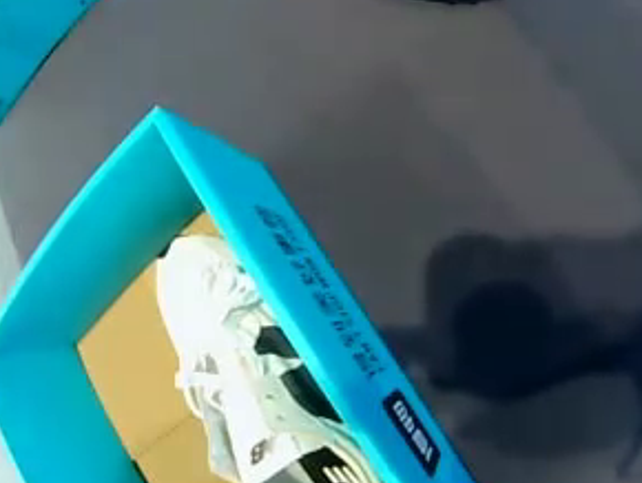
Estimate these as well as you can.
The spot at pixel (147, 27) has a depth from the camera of 19.8 in.
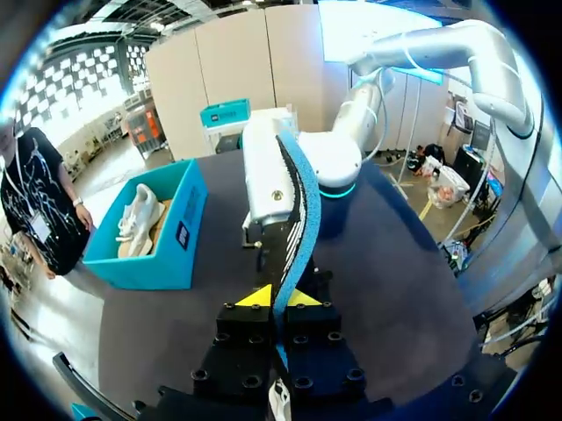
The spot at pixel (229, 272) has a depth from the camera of 15.6 in.
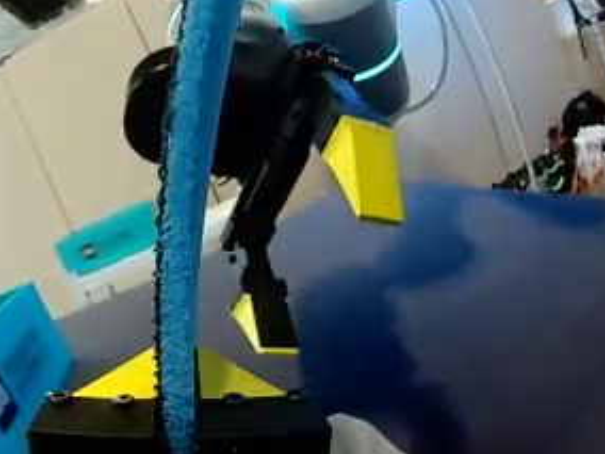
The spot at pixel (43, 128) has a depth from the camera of 78.1 in.
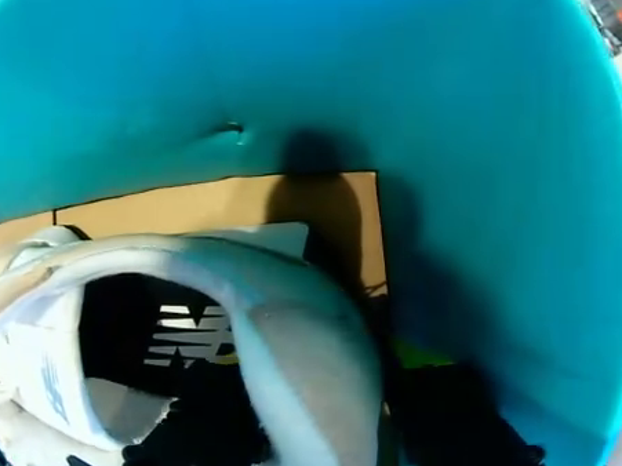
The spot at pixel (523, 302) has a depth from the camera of 2.2 in.
